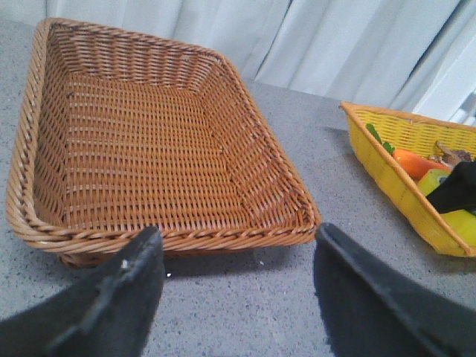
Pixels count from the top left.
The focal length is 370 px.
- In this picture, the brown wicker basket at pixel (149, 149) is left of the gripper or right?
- left
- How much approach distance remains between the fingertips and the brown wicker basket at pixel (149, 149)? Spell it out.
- twenty-eight centimetres
